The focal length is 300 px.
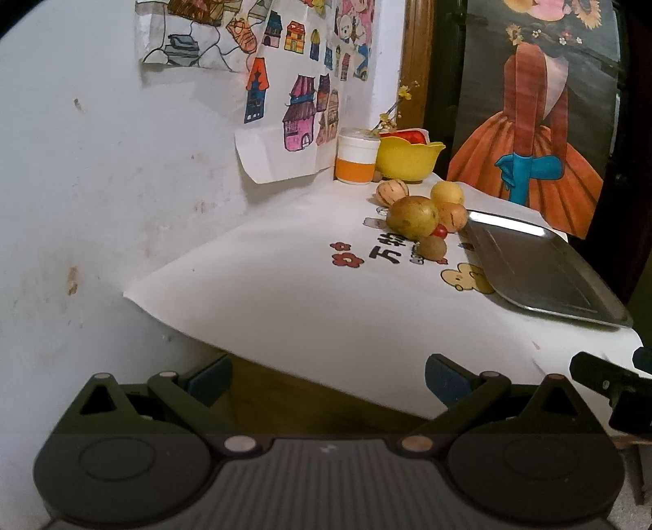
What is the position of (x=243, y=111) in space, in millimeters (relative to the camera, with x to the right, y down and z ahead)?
(-90, -182, 275)

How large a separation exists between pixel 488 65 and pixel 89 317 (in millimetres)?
1129

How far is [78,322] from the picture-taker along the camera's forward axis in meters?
0.162

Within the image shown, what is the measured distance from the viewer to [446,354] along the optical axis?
7.24 inches

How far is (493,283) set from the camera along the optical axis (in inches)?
9.86

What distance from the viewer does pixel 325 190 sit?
19.54 inches

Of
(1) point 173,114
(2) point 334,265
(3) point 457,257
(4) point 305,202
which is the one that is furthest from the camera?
(4) point 305,202

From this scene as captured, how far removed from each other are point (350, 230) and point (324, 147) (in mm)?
212

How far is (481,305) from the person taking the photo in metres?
0.238

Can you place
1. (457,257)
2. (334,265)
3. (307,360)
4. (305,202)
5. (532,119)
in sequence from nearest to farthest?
(307,360) < (334,265) < (457,257) < (305,202) < (532,119)

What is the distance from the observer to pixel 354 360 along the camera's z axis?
0.174 m

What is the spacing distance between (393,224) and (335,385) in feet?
0.760

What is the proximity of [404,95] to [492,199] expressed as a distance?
1.057ft

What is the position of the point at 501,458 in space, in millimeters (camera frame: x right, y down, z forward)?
(36, 37, 47)

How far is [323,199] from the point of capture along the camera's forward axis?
452 mm

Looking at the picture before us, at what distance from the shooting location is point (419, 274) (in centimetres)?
27.5

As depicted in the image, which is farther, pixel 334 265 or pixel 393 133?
pixel 393 133

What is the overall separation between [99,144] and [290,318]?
0.603 feet

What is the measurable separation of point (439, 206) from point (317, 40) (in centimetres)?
29.8

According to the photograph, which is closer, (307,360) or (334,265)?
(307,360)

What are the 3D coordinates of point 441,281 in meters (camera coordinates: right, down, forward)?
(0.105, -0.001, 0.267)

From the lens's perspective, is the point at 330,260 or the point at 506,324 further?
the point at 330,260

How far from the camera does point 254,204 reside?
13.82 inches
